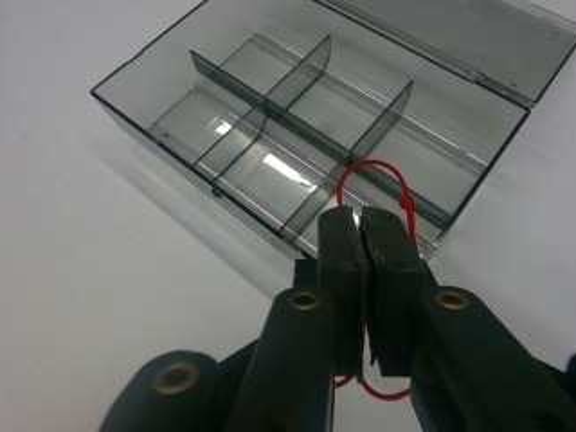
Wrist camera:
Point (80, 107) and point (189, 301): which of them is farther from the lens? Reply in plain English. Point (80, 107) is deeper.
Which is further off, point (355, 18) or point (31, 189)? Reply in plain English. Point (31, 189), it's more distant.
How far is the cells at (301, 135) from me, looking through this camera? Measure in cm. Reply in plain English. It's 22.5 centimeters away.
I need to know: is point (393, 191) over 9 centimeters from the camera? Yes.
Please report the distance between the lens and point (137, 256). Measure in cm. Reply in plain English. The camera is 21.6 centimeters from point (137, 256).
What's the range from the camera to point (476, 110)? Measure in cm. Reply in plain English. About 22.7 centimeters from the camera.
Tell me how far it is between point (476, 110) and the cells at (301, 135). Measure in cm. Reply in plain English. Roughly 10.7 centimeters in a straight line.
